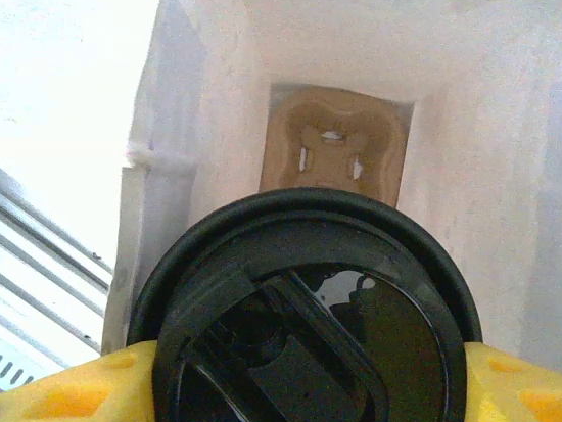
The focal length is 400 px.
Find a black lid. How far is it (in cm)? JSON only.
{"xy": [313, 319], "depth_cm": 8.0}
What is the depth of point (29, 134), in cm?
34.0
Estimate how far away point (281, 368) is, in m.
0.08
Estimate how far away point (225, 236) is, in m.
0.09
